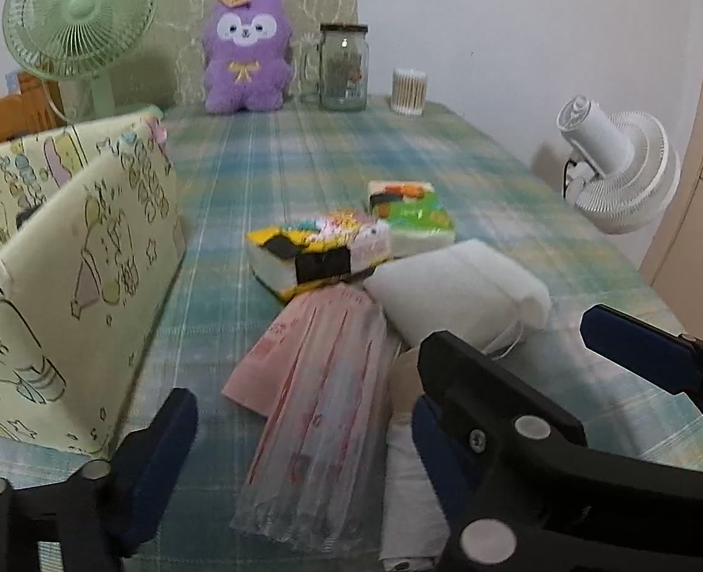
How much distance separates the camera from the yellow-and-black tissue pack at <317, 253>? Roughly is fine.
Answer: 196 mm.
Quick one: depth of the plaid-covered table at <298, 161>? Roughly is fine.
Answer: 366 mm.
Please report the distance between the lens and the green tissue pack at <412, 216>. Roughly is fine.
Answer: 243 mm.
Which of these is closer to the viewer: the yellow cartoon-print fabric box at <8, 309> or the green fan at <82, 13>?
Answer: The yellow cartoon-print fabric box.
what is distance of the surface at <170, 462> to the camera
Roughly is fine.
Answer: 77 mm.
